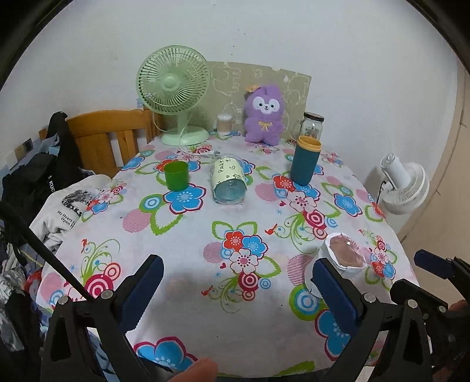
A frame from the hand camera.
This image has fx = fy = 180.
Operator: Edge to edge, how wide is the green cup? Measure in meters.
Robot: around 0.050 m
Operator: Depth to the green fan, please. Measure in meters.
Robot: around 0.398 m
